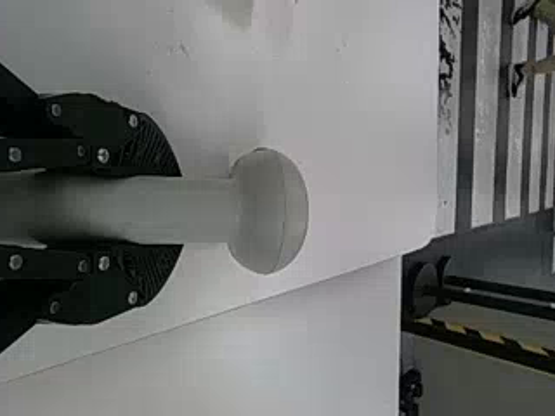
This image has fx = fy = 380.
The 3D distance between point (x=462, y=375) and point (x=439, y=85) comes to 1.70 metres.
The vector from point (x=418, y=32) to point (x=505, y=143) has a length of 3.44 metres.
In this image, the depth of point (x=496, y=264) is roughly 3.30 metres.
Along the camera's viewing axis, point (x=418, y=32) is 0.45 metres out.
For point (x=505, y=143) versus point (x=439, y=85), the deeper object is point (x=505, y=143).
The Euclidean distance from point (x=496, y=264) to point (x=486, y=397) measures 1.70 metres.
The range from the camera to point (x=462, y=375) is 2.03 metres.
